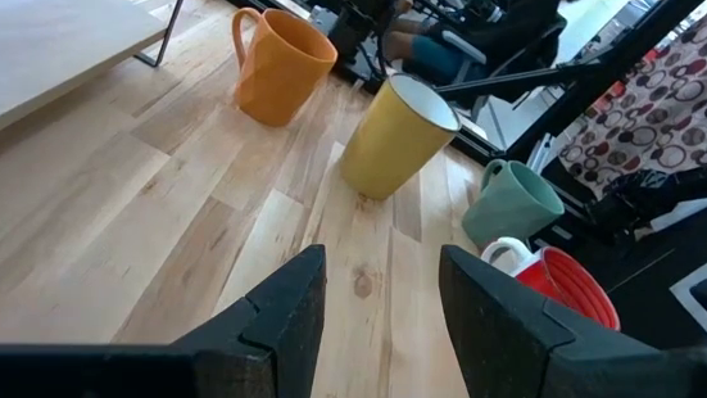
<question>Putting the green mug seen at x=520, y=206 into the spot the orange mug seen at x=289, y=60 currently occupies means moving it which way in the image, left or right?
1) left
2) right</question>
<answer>1)</answer>
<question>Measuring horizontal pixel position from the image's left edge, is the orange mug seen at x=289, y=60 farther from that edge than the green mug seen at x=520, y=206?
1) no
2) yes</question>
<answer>1)</answer>
